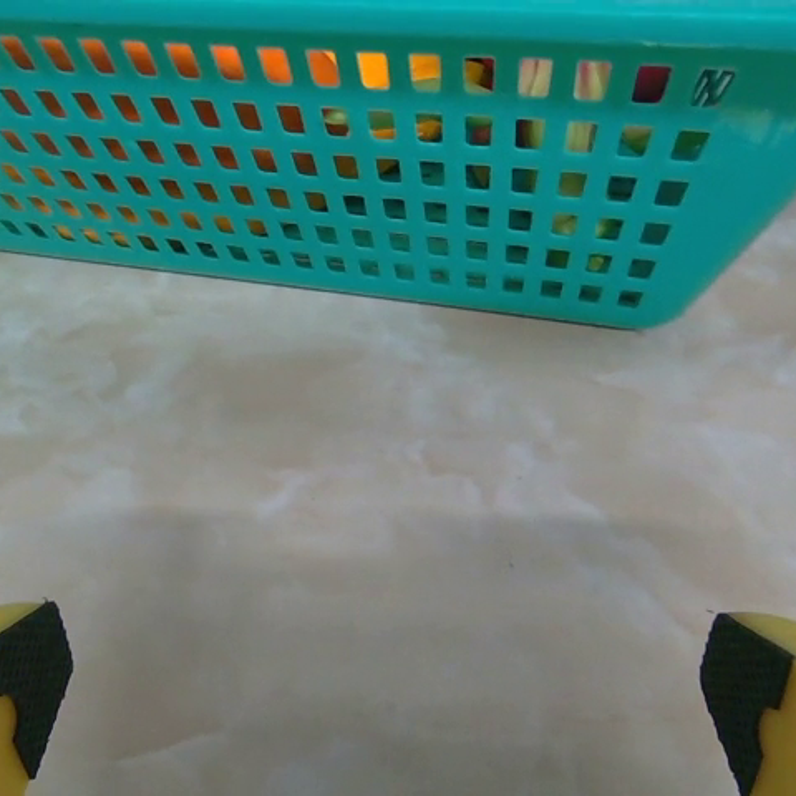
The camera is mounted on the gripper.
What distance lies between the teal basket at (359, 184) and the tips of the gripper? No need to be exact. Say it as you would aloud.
Eleven centimetres

